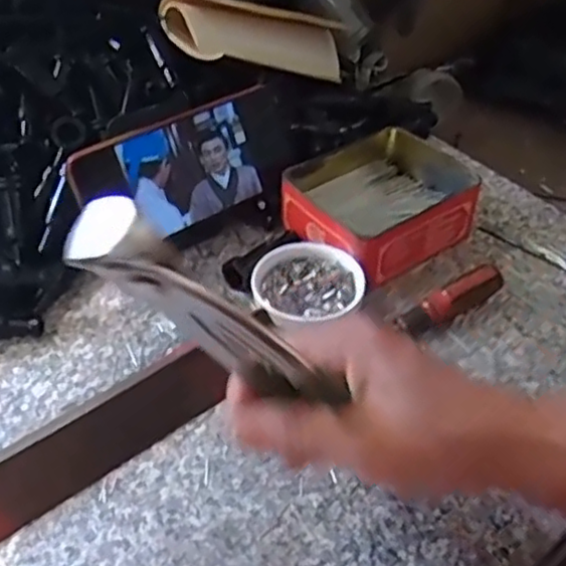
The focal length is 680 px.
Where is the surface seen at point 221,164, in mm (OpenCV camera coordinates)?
(-45, -87, 500)

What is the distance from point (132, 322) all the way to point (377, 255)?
172mm

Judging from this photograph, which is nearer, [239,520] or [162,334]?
[239,520]

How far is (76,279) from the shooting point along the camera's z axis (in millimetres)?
489

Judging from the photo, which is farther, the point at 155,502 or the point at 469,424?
the point at 155,502

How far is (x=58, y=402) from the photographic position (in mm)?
413

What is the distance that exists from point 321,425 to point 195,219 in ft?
0.83

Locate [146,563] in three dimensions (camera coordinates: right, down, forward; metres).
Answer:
(-0.067, 0.138, 0.342)

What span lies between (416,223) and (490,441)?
244 mm

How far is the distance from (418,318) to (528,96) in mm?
387

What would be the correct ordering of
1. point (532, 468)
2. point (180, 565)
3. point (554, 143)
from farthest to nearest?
1. point (554, 143)
2. point (180, 565)
3. point (532, 468)

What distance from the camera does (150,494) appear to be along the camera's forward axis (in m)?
0.37

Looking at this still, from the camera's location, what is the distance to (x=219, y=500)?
0.37 meters

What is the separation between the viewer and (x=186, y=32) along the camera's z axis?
555mm

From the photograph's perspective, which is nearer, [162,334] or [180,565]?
[180,565]

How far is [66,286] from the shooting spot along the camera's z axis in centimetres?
48.3

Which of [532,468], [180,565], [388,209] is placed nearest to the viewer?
[532,468]

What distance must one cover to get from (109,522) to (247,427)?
0.12 metres

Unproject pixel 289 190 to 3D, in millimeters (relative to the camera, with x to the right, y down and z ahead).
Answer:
(4, -68, 500)

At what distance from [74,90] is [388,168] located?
0.26 meters

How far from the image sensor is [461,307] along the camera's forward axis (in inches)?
18.26

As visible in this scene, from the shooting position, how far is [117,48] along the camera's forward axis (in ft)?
1.84

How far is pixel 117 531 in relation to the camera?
1.160 feet
